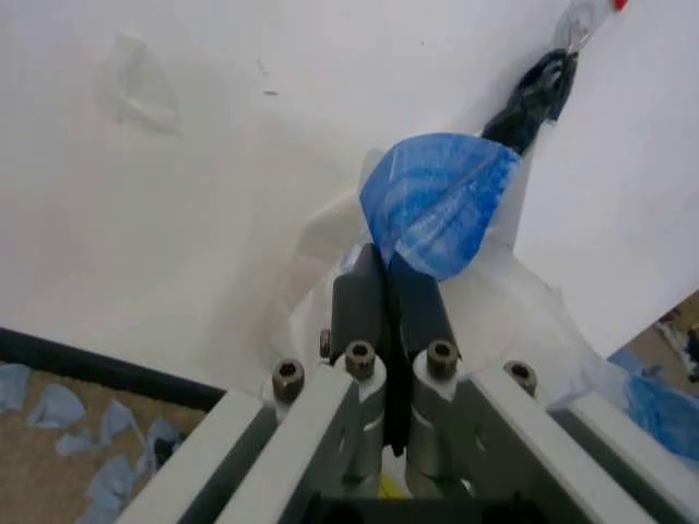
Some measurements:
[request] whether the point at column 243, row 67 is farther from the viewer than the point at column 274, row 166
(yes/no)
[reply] no
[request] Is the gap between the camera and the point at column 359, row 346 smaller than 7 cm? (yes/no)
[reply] no
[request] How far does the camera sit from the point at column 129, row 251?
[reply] 42.5 cm
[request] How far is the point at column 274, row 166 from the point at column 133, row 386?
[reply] 38.1 cm
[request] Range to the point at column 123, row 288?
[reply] 45.4 cm
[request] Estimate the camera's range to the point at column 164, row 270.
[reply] 44.6 cm
